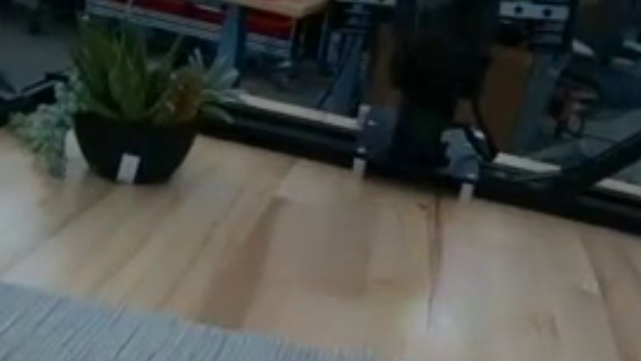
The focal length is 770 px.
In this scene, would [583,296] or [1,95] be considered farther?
[1,95]

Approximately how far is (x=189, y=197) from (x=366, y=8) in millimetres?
203

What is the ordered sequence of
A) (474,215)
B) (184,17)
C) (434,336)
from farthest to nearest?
(184,17) > (474,215) > (434,336)

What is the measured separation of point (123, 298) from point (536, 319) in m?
0.280

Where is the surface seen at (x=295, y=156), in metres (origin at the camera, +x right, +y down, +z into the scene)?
(-0.023, -0.021, 0.768)

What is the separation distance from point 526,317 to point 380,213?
180mm

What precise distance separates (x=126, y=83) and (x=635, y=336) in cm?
41.5

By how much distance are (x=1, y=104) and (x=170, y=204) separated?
20.0 cm

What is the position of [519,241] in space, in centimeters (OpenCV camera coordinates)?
(17.6, 5.4, 66.0)

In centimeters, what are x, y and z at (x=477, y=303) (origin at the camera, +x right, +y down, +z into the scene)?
(11.3, 8.8, 53.6)

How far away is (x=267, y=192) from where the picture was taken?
664 millimetres

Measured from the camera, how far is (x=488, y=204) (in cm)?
74.1

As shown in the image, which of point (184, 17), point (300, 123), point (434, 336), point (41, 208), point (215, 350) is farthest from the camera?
point (184, 17)

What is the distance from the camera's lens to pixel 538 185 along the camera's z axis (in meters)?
0.747

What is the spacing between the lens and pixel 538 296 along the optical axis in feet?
1.846

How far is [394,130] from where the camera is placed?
2.472 ft

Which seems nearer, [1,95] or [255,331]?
[255,331]

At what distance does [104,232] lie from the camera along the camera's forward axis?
0.538m

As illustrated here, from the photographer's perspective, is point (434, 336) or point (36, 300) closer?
point (36, 300)

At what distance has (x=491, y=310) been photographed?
0.528 m

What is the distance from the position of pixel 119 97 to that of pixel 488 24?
0.277m

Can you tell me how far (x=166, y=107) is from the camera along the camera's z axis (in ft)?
1.980

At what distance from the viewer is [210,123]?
2.552ft
